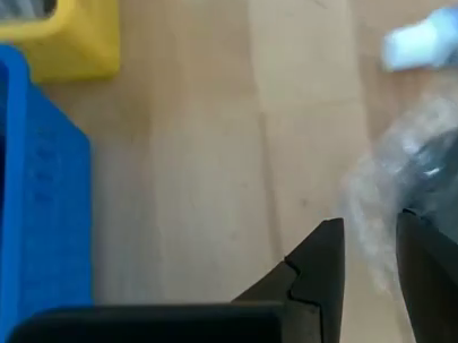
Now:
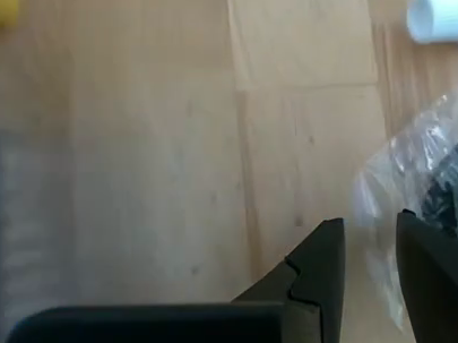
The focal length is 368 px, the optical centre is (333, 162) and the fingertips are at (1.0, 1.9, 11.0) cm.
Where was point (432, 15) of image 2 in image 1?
[396, 50]
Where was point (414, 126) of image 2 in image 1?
[391, 130]
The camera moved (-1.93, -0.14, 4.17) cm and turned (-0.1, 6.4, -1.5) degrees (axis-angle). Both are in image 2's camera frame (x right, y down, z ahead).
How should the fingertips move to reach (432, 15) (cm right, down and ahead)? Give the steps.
Same point in image 1: (396, 50)
Lens distortion: small
Corrected for the turn = (396, 50) rotated by (0.1, -6.4, 1.5) degrees = (357, 52)
Disparity in x = 357 - 432 = -75 px
Pixels from centre = 357 - 333 = 24 px
Depth = (focal length · move right - pixels from centre · move ahead) / disparity = (368 · (-1.93) - 24 · 4.17) / (-75) = (-710.24 - 100.08) / (-75) = -810.32 / (-75) = 10.8 cm
Right of the camera = (x - centre x) · depth / focal length = (432 - 333) · 10.8 / 368 = 2.9 cm
Down from the camera = (y - centre y) · depth / focal length = (15 - 162) · 10.8 / 368 = -4.3 cm
From the fingertips = (right, down, depth) - fingertips = (2.9, -4.3, 10.8) - (1.0, 1.9, 11.0) = (1.9, -6.2, -0.2) cm
If I closed now, would that point be between the fingertips? no
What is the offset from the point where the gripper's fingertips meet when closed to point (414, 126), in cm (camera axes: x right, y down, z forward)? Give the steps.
Same point in image 1: (391, 130)
Lens distortion: small
Corrected for the turn = (391, 130) rotated by (0.1, -6.4, 1.5) degrees = (350, 131)
Disparity in x = 350 - 414 = -64 px
Pixels from centre = 350 - 333 = 17 px
Depth = (focal length · move right - pixels from centre · move ahead) / disparity = (368 · (-1.93) - 17 · 4.17) / (-64) = (-710.24 - 70.89) / (-64) = -781.13 / (-64) = 12.2 cm
Right of the camera = (x - centre x) · depth / focal length = (414 - 333) · 12.2 / 368 = 2.7 cm
Down from the camera = (y - centre y) · depth / focal length = (126 - 162) · 12.2 / 368 = -1.2 cm
From the fingertips = (right, down, depth) - fingertips = (2.7, -1.2, 12.2) - (1.0, 1.9, 11.0) = (1.7, -3.1, 1.2) cm
If I closed now, would that point be between the fingertips? no
